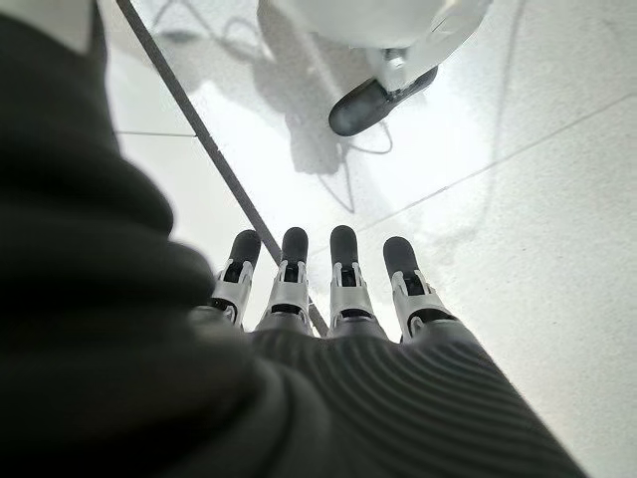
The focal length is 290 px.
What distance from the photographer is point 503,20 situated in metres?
0.419

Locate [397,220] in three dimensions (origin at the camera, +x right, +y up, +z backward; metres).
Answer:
(0.190, 0.037, -0.537)

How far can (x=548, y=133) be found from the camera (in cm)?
44.5

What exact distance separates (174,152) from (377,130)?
1.077 ft

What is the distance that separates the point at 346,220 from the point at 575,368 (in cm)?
49.9

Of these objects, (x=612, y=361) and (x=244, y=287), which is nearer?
(x=244, y=287)

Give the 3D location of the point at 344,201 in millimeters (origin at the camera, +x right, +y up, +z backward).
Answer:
(97, 74, -551)

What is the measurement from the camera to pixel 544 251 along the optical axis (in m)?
0.492

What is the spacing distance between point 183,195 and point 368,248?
1.134ft

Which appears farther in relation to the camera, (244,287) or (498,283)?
(498,283)

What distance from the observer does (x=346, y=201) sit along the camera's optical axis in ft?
1.806

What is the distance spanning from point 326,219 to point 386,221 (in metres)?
0.110

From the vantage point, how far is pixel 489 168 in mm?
479

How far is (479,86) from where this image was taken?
1.478 ft

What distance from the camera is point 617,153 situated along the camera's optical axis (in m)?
0.428

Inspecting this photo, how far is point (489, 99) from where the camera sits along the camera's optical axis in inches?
17.80

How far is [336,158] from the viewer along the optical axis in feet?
1.747

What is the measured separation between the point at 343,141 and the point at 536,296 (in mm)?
433

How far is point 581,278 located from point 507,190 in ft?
0.647

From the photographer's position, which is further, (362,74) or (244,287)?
(362,74)

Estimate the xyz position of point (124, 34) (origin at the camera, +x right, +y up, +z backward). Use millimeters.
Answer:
(-252, 310, -442)
